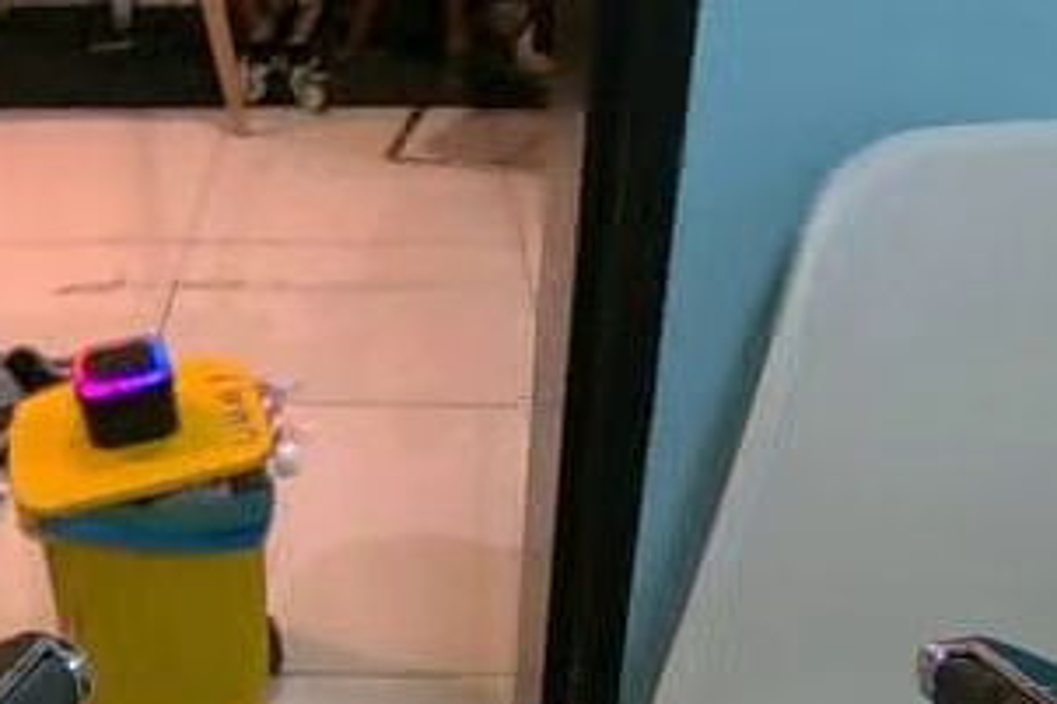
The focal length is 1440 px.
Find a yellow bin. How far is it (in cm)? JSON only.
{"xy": [152, 530], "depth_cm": 113.4}
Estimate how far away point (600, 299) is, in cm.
62.8
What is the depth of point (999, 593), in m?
0.62
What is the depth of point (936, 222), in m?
0.56
